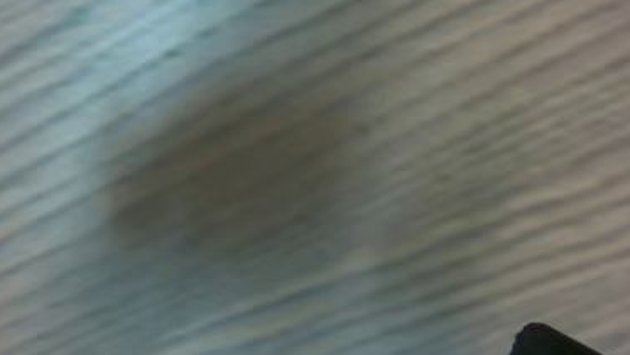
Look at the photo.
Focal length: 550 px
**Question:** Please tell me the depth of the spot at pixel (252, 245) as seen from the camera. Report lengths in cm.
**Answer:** 19.8 cm

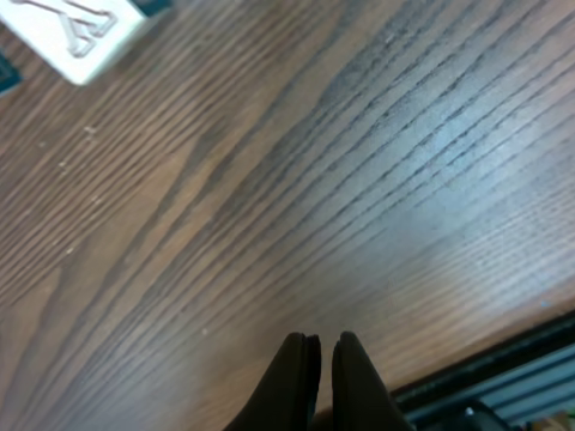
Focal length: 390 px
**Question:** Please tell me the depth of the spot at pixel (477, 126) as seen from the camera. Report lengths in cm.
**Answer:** 15.1 cm

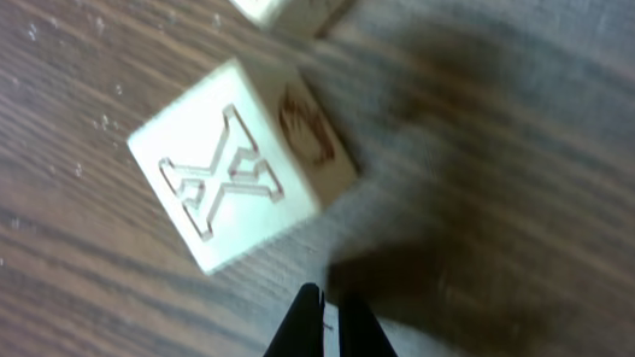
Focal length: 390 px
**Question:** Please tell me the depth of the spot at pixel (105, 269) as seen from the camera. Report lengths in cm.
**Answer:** 12.8 cm

